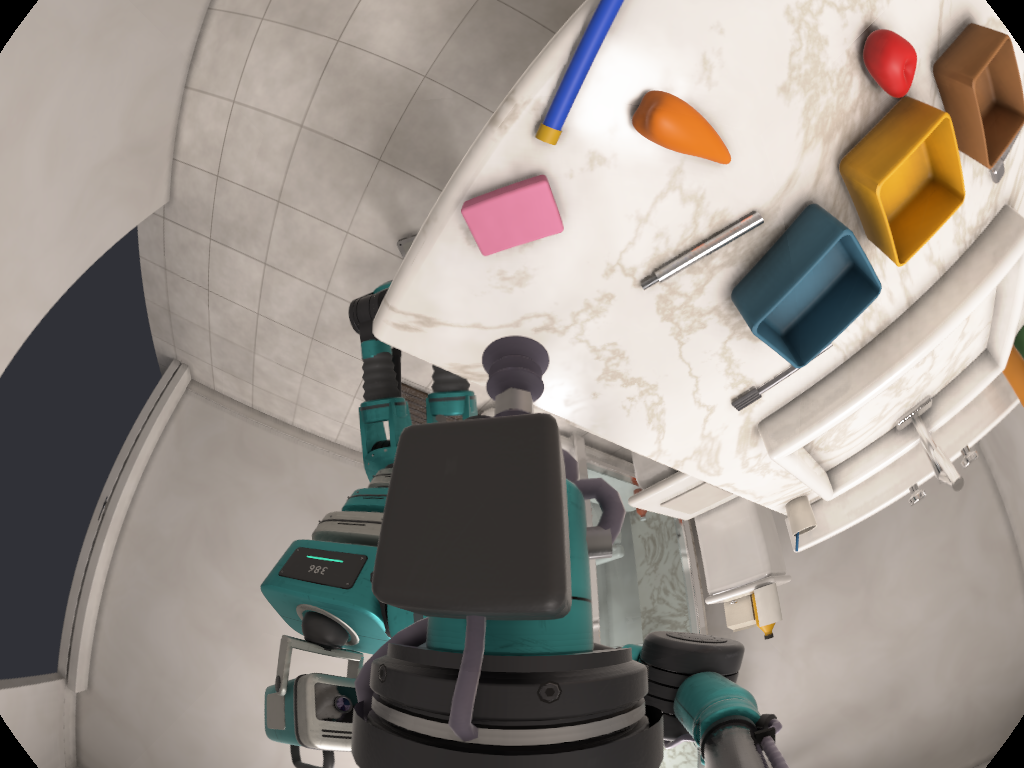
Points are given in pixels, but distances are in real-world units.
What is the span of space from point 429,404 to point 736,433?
61.4 centimetres

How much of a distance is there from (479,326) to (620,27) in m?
0.257

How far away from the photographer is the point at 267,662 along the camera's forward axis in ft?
3.927

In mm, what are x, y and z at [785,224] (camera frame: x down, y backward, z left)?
(-129, -220, -222)

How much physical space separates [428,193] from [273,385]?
4.688 feet

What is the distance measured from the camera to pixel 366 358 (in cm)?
83.3

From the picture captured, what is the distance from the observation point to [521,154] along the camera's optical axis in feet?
0.672

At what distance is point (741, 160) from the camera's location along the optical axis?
0.190 metres

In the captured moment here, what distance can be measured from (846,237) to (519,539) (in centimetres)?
31.9

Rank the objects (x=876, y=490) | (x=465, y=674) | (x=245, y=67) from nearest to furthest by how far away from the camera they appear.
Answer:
1. (x=465, y=674)
2. (x=876, y=490)
3. (x=245, y=67)

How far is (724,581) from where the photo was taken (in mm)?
1374

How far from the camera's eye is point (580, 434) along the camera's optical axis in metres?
2.033

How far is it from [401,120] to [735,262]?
103.2cm

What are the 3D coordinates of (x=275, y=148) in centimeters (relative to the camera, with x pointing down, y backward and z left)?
(-77.5, -85.8, 77.9)

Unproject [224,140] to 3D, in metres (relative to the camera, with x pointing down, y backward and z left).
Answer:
(-0.840, -0.789, 0.992)

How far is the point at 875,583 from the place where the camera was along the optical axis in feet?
3.471

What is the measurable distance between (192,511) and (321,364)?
1163 millimetres

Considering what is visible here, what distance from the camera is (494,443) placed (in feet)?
0.210

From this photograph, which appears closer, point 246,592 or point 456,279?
point 456,279

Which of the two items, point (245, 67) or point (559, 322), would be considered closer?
point (559, 322)

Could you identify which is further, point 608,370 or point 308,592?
point 308,592

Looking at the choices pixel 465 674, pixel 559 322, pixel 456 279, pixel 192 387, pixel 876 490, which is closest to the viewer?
pixel 465 674

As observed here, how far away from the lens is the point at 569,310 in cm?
30.2
